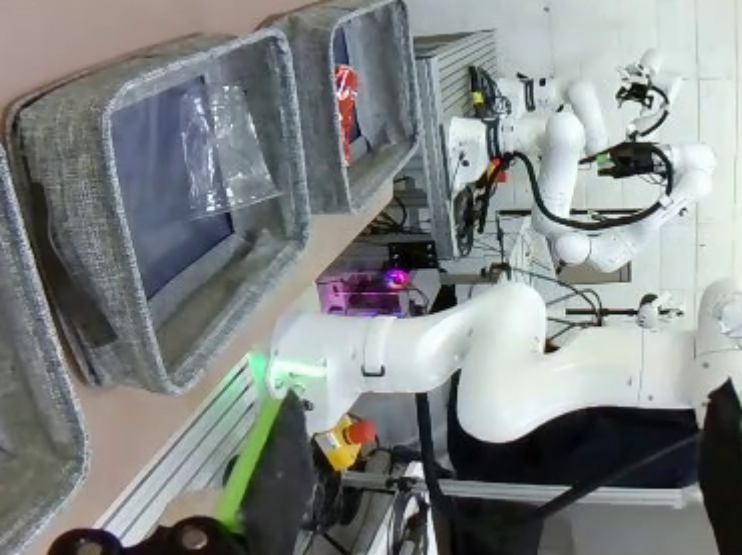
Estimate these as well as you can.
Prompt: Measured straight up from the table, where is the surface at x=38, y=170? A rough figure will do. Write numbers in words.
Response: thirty-one millimetres

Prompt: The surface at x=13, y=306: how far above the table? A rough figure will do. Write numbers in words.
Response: fifty-seven millimetres

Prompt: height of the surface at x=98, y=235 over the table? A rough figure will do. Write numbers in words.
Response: seventy-one millimetres

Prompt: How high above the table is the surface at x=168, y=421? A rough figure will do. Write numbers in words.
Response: zero millimetres

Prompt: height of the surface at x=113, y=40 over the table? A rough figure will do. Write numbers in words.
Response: zero millimetres

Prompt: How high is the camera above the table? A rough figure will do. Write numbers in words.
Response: three hundred eighty-two millimetres

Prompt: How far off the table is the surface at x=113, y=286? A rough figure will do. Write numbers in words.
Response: seventy-one millimetres

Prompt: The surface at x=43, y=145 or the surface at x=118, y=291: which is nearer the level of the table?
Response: the surface at x=43, y=145

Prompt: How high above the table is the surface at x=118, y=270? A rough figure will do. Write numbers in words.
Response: seventy-eight millimetres

